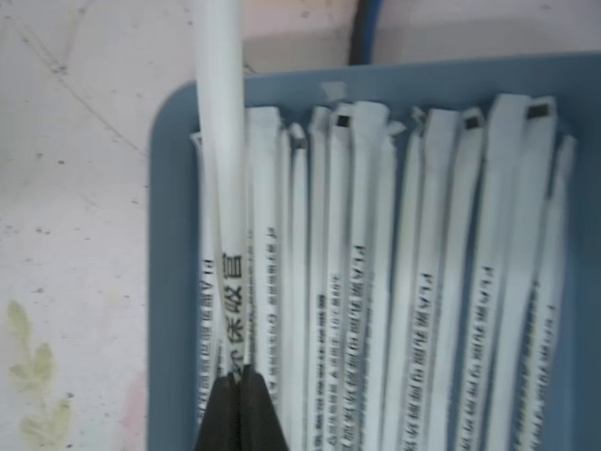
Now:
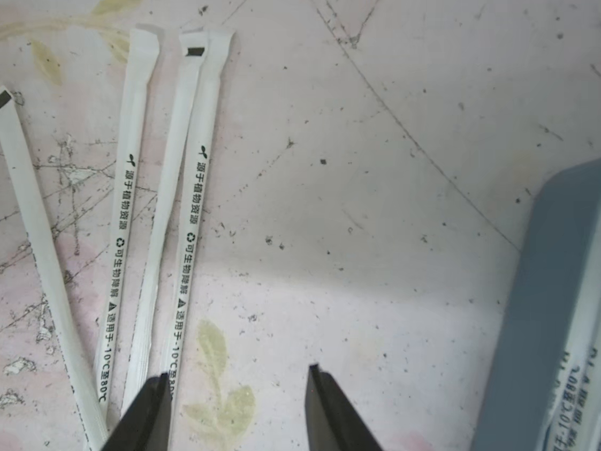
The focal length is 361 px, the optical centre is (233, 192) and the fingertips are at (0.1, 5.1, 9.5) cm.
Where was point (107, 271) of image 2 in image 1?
out of view
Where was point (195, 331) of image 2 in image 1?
[6, 310]
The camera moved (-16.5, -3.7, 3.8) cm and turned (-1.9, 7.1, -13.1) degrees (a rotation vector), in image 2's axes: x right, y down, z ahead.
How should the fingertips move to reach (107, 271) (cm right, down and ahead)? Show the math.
Same point in image 1: out of view, so can't triangulate
Depth ≈ 18.0 cm
Right of the camera ≈ -6.3 cm
Down from the camera ≈ 3.7 cm
Offset = (right, down, depth) - fingertips = (-6.3, 3.7, 18.0) - (0.1, 5.1, 9.5) = (-6.4, -1.4, 8.5) cm
Is that point where the fingertips would close? no
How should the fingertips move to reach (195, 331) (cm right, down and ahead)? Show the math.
Same point in image 1: (6, 310)
Lens distortion: small
Corrected for the turn = (6, 310) rotated by (1.9, -7.1, 13.1) degrees = (-82, 243)
Parallax in x = -82 - 195 = -277 px
Pixels from centre = -82 - 233 = -315 px
Depth = (focal length * move right - pixels from centre * move ahead) / parallax = (361 * (-16.5) - (-315) * 3.8) / (-277) = (-5956.5 - (-1197)) / (-277) = -4759.5 / (-277) = 17.2 cm
Right of the camera ≈ -1.8 cm
Down from the camera ≈ 6.2 cm
Offset = (right, down, depth) - fingertips = (-1.8, 6.2, 17.2) - (0.1, 5.1, 9.5) = (-1.9, 1.1, 7.7) cm
Is that point where the fingertips would close? no
